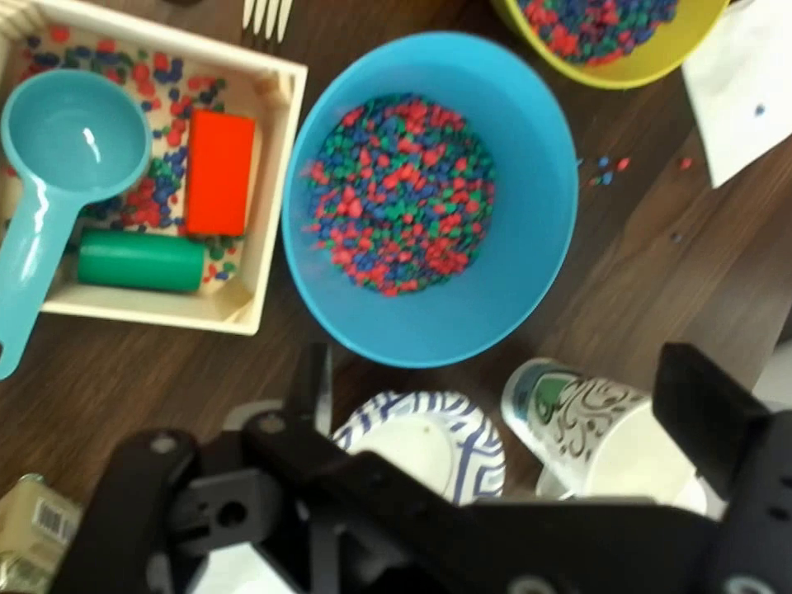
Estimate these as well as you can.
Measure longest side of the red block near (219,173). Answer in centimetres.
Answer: Approx. 6.2 centimetres.
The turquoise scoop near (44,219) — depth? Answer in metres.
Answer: Approx. 0.266 metres.
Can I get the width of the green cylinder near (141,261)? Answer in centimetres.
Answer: Approx. 2.9 centimetres.
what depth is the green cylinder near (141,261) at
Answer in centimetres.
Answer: Approx. 31.3 centimetres.
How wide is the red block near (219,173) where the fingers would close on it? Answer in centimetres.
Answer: Approx. 3.1 centimetres.
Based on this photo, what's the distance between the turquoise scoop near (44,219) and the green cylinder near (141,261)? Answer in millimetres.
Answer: Approx. 55 millimetres.
